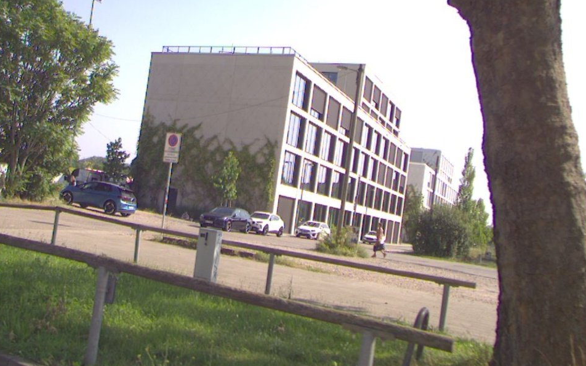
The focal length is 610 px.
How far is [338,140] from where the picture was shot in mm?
64809

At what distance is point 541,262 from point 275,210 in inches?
1801

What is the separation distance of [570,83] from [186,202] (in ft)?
162

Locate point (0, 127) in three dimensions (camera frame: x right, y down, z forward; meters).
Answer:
(-12.38, -2.26, 24.17)

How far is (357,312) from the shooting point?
9209 mm

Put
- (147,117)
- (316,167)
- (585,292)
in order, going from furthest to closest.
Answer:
(316,167)
(147,117)
(585,292)

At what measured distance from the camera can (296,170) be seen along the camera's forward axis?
5536cm

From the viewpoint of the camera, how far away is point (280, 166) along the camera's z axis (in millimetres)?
51107

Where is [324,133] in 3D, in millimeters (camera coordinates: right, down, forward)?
(2827, -4691, 60300)

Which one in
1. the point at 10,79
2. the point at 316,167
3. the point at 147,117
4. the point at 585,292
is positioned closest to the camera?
the point at 585,292

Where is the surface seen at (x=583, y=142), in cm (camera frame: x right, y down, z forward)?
(246, -34, 575)

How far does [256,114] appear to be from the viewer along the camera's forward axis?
170 feet

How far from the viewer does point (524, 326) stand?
17.7ft

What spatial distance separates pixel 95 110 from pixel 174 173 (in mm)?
28322

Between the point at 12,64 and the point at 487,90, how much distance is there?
2306 cm

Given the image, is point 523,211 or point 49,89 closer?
point 523,211

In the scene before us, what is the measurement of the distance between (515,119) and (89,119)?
77.5 feet

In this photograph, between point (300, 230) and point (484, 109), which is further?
point (300, 230)

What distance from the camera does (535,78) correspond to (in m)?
5.54

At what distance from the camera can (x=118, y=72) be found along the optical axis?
26183 mm

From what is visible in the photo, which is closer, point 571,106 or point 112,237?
point 571,106

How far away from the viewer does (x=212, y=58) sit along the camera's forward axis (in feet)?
177

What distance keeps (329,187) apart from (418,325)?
180 ft
